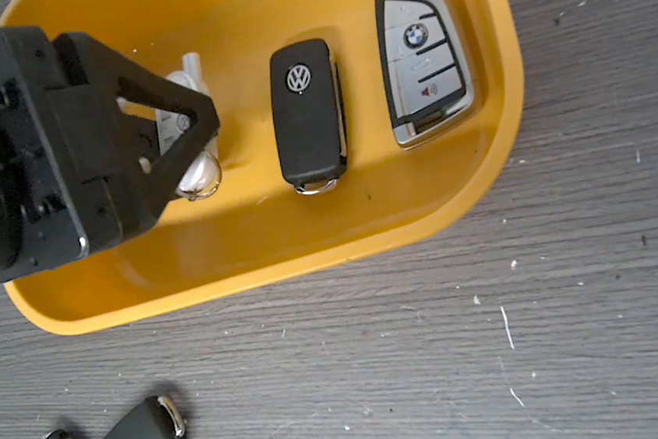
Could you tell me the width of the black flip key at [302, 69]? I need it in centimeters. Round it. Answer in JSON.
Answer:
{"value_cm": 3}
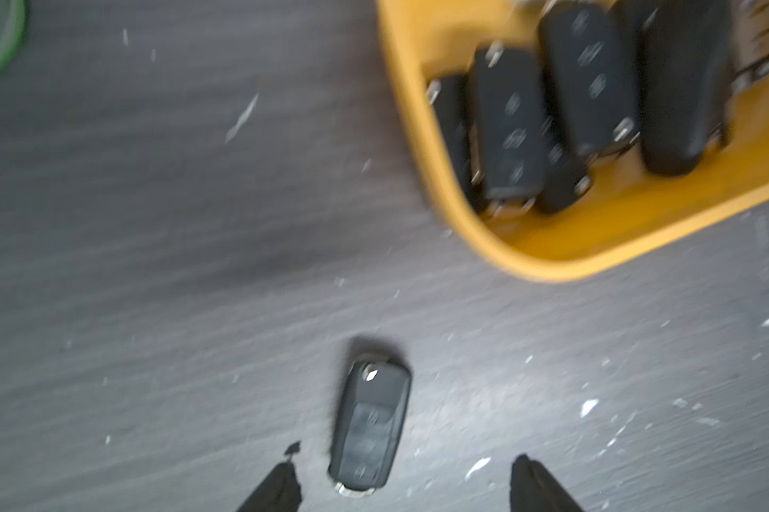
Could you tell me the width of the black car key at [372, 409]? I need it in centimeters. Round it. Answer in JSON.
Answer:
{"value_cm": 3}
